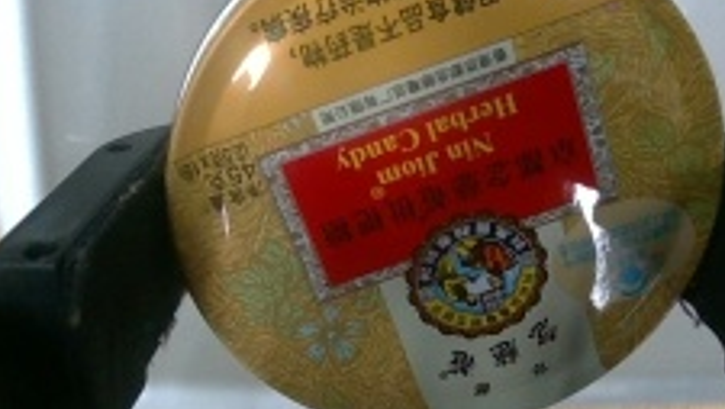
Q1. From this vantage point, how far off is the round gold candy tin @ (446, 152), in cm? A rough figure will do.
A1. Close to 8 centimetres.

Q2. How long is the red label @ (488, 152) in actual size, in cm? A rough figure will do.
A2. 3 centimetres.

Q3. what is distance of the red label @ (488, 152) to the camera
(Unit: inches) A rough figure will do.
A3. Close to 3 inches.

